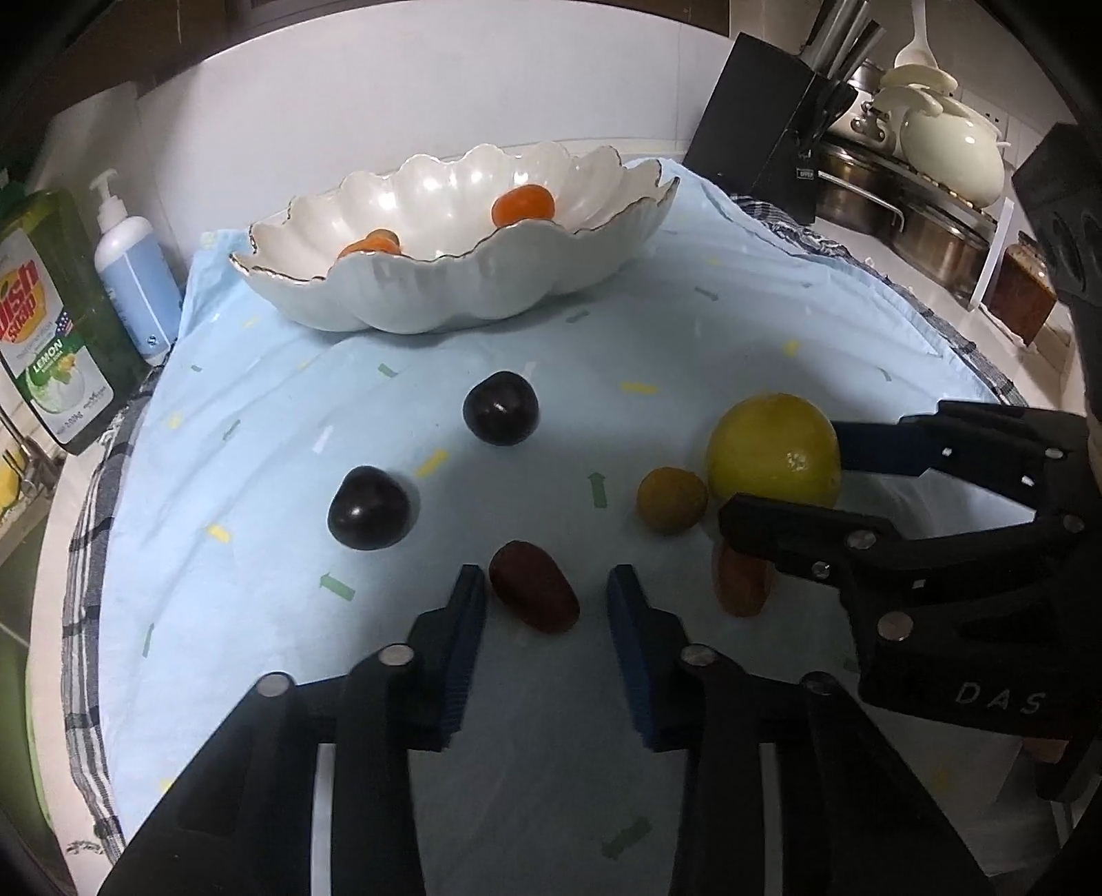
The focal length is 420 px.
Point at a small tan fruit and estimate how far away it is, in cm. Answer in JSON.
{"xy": [671, 500], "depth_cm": 13.0}
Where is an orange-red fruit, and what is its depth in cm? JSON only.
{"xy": [740, 579], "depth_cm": 11.7}
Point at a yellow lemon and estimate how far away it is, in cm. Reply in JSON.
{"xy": [775, 449], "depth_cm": 11.1}
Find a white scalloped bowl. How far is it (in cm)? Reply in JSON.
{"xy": [482, 290], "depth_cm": 17.0}
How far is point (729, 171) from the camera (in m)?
0.376
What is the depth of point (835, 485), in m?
0.112
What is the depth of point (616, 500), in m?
0.148
